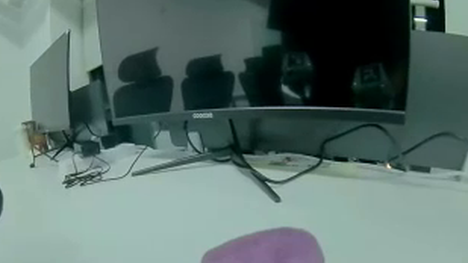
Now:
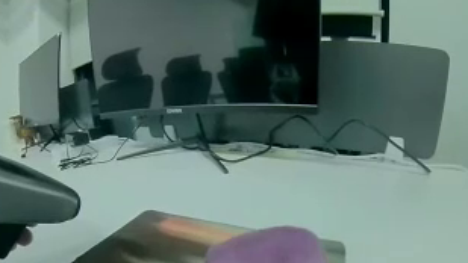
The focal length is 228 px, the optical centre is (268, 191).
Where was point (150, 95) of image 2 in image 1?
[170, 98]
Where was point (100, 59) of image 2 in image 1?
[116, 60]
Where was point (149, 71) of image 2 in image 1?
[168, 72]
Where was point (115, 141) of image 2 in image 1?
[132, 150]
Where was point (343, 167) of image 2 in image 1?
[413, 187]
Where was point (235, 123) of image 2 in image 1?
[273, 130]
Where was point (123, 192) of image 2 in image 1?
[138, 232]
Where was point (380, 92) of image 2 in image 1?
[460, 96]
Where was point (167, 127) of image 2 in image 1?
[191, 135]
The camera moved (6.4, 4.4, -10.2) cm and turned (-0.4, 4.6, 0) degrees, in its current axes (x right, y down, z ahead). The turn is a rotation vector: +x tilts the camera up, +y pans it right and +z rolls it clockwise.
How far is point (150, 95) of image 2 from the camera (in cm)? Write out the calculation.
In image 1: (170, 98)
Lens distortion: too large to triangulate
Depth ≈ 47.1 cm
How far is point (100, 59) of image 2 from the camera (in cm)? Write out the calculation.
In image 1: (116, 60)
Lens distortion: too large to triangulate
Depth ≈ 47.9 cm
